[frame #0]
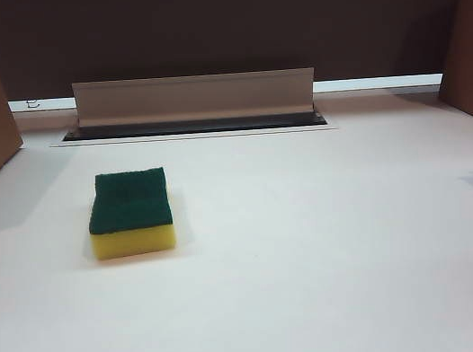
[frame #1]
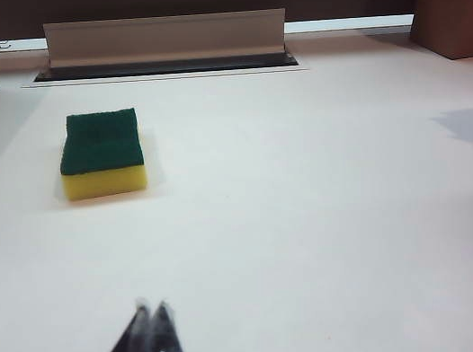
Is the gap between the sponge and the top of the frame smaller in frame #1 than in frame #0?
yes
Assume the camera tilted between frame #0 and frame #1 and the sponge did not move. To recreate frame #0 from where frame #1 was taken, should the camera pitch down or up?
up
